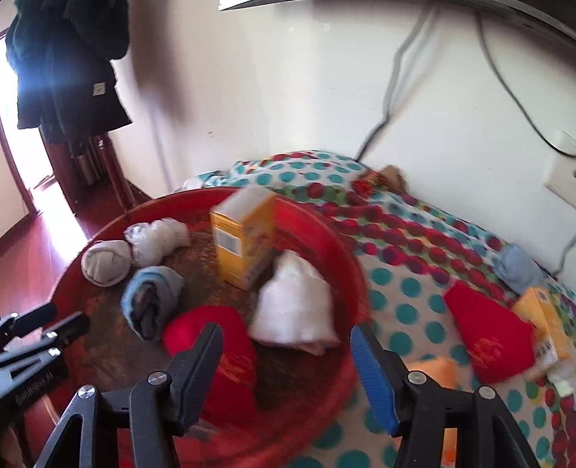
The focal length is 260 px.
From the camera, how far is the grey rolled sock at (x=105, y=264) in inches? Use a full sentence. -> Along the camera's viewing axis, the grey rolled sock at (x=105, y=264) is 8.8 inches out.
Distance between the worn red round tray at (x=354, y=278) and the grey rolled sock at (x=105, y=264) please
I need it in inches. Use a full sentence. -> The Euclidean distance from the worn red round tray at (x=354, y=278) to the grey rolled sock at (x=105, y=264) measures 9.9 inches.
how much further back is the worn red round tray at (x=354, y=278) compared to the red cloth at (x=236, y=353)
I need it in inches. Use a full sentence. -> The camera's distance to the worn red round tray at (x=354, y=278) is greater than its distance to the red cloth at (x=236, y=353) by 2.2 inches.
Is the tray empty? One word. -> No
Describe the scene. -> A round red tray with a brown inside holds bundled pieces of cloth in white, grey-blue and red, along with a small yellowish box. To its right, more cloth bundles and another box lie on a dotted cloth against a white wall. Black gripper fingers show along the bottom edge, and dark clothing hangs at the upper left.
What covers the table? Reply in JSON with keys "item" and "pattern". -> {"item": "cloth", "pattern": "dots"}
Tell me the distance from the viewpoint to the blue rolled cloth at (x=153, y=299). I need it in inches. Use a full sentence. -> In this image, the depth of the blue rolled cloth at (x=153, y=299) is roughly 7.2 inches.
